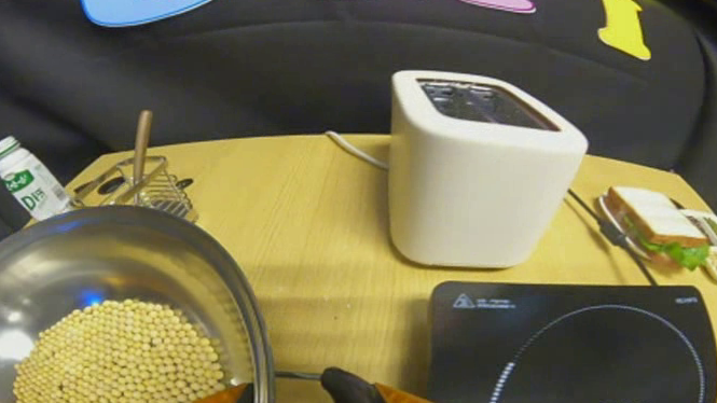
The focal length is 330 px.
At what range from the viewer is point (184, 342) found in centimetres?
16.1

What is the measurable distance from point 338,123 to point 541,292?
51.2 cm

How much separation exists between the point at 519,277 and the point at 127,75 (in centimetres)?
79.3

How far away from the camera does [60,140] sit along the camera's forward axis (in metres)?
0.523

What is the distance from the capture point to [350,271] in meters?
0.286

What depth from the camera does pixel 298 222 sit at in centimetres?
34.7

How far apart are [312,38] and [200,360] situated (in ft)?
1.843

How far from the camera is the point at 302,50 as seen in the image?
516 mm

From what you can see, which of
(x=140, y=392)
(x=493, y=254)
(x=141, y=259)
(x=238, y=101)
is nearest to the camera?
(x=140, y=392)

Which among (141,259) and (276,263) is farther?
(276,263)

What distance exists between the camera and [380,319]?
24.3cm

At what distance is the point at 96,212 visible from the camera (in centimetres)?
16.4

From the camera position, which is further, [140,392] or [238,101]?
[238,101]

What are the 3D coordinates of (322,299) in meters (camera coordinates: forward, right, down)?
(0.263, -0.029, 0.093)

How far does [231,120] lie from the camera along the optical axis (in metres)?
0.619

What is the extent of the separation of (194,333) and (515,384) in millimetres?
202

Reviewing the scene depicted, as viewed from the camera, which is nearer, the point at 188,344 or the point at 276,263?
the point at 188,344

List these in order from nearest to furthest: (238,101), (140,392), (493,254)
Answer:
1. (140,392)
2. (493,254)
3. (238,101)

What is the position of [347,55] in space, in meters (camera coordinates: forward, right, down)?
(0.520, -0.005, -0.303)

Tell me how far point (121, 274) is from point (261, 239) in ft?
0.541

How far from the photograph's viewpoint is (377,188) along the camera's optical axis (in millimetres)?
390

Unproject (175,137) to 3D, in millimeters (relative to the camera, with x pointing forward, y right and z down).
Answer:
(641, -396, -191)

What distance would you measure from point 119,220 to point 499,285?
261 mm
